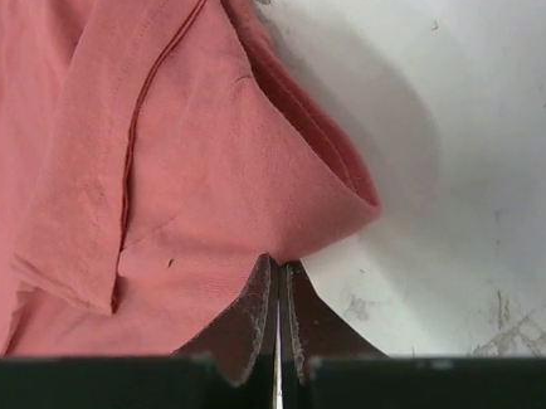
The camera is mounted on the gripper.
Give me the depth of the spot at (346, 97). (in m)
0.16 meters
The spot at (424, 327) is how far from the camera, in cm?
15 centimeters
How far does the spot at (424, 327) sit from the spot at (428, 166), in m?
0.05 meters
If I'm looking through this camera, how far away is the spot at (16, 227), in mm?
366 millimeters
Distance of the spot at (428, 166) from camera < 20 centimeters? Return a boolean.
True
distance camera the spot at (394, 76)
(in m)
0.15 meters
